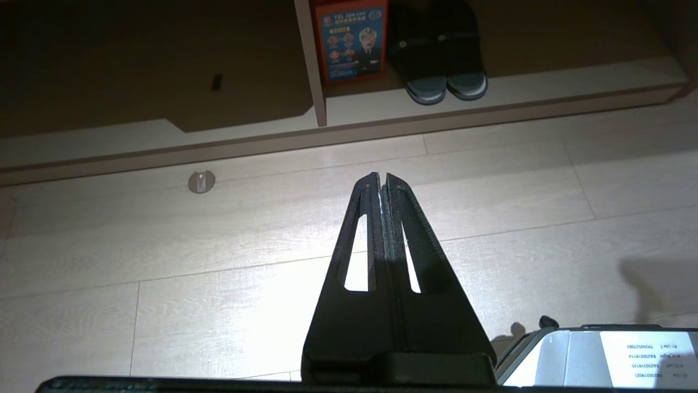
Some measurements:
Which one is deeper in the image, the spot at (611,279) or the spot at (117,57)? the spot at (117,57)
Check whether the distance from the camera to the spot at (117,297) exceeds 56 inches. no
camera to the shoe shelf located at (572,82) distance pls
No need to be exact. 30 inches
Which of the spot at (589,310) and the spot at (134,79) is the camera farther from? the spot at (134,79)
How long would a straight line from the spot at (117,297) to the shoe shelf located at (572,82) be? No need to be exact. 41 inches
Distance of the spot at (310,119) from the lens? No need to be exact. 29 inches
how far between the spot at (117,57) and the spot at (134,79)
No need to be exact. 3 inches
